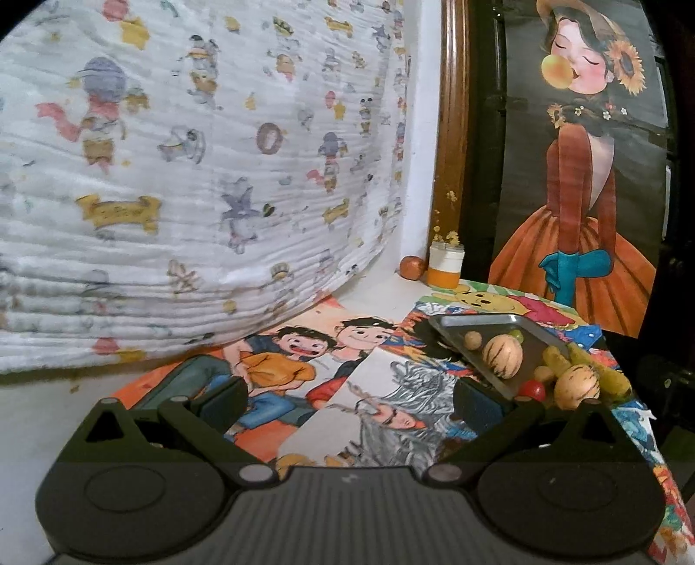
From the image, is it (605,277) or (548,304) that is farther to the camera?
(605,277)

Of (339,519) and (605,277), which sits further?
(605,277)

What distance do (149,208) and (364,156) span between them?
36.1 centimetres

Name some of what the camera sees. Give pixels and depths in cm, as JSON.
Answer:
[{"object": "cartoon-printed mats", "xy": [304, 369], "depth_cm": 33.3}]

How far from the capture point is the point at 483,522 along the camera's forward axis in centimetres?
4.2

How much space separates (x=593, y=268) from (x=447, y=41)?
80.8cm

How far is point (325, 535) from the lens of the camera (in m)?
0.042

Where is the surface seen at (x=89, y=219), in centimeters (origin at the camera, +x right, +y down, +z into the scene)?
(-18.3, -5.6, 16.5)

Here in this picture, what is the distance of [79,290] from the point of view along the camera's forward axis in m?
0.172

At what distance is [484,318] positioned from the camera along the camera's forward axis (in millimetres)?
528

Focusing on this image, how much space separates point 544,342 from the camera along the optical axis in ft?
1.498

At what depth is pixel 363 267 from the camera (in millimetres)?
575

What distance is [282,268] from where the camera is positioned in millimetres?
367

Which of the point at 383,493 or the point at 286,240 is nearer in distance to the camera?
the point at 383,493

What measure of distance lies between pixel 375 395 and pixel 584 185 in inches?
37.54

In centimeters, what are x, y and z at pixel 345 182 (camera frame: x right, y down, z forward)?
(-0.7, -17.3, 45.2)

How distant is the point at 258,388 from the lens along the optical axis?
285 millimetres

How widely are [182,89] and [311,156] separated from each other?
191 mm
